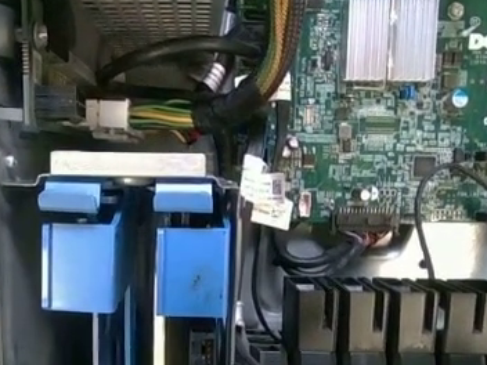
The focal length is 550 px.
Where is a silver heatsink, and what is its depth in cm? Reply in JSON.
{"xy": [392, 25], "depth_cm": 26.7}
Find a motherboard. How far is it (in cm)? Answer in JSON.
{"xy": [422, 71], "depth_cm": 26.7}
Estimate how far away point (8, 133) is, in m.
0.16
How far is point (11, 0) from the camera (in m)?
0.16
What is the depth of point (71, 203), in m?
0.15
